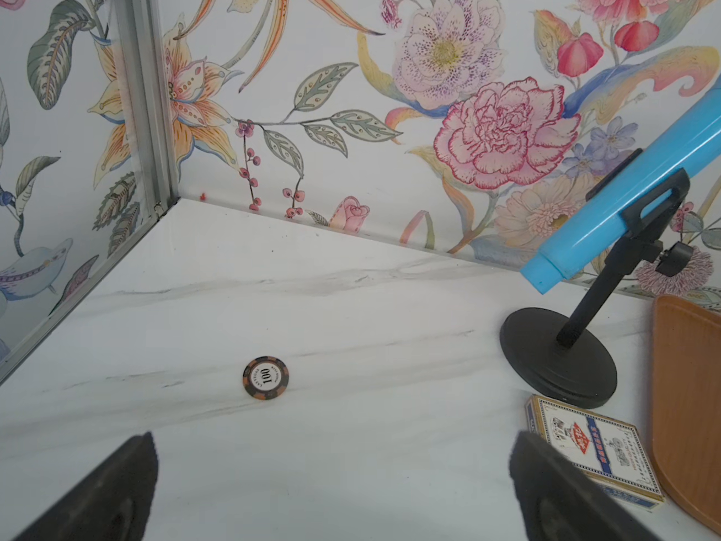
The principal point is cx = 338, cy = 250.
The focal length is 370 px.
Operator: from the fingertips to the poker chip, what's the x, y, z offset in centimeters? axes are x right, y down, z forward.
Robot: (-6.2, 5.9, 22.9)
